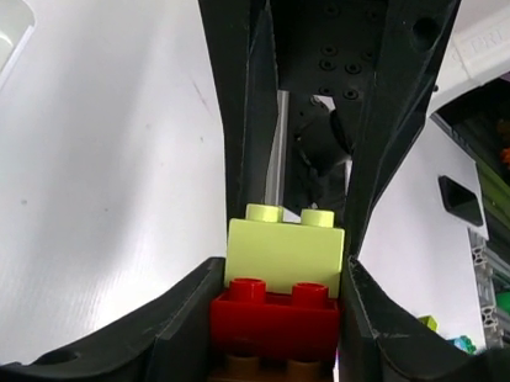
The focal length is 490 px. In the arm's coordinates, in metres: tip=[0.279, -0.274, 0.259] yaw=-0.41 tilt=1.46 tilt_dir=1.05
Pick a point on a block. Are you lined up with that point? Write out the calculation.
Block: at (275, 251)
Spot straight below the gripper: (273, 270)
Error right in the image ≈ -0.011 m
Error up in the image ≈ -0.002 m
Image right, in the arm's axes = (cos(yaw), sin(yaw)) = (cos(-0.41), sin(-0.41)) = (0.917, -0.399)
Image up, in the arm's axes = (-sin(yaw), cos(yaw)) = (0.399, 0.917)
Move = error right × image right + error up × image up = -0.011 × (0.917, -0.399) + (-0.002) × (0.399, 0.917) = (-0.011, 0.003) m
Target = tip + move = (0.279, -0.274) + (-0.011, 0.003) = (0.268, -0.271) m
Distance to move = √((-0.011)² + 0.003²) = 0.011 m
Lined up (within 0.02 m)? 0.011 < 0.02, so yes
